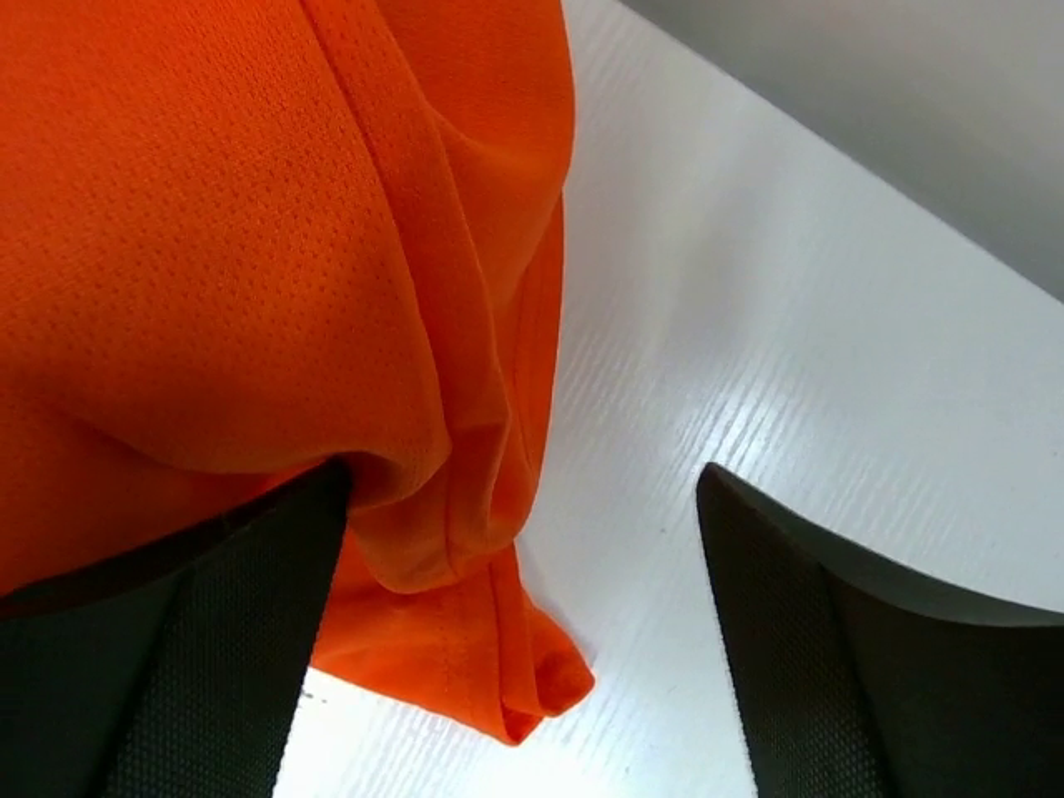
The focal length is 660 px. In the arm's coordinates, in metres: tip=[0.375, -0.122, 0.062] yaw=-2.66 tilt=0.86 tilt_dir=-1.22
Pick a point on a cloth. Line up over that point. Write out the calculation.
Cloth: pixel (283, 211)
Where the gripper would land: (517, 472)
Offset right in the picture ≈ -0.038 m
Offset up in the picture ≈ 0.045 m
Picture right, in the arm's axes = (cos(yaw), sin(yaw)) = (cos(-2.66), sin(-2.66)) = (-0.886, -0.463)
Picture up, in the arm's axes = (-sin(yaw), cos(yaw)) = (0.463, -0.886)
Move = offset right × picture right + offset up × picture up = -0.038 × (-0.886, -0.463) + 0.045 × (0.463, -0.886) = (0.055, -0.022) m
Target = tip + move = (0.375, -0.122) + (0.055, -0.022) = (0.430, -0.144) m
Length of the move = √(0.055² + (-0.022)²) = 0.059 m
Already lined up (within 0.02 m)? 0.059 ≥ 0.02, so no
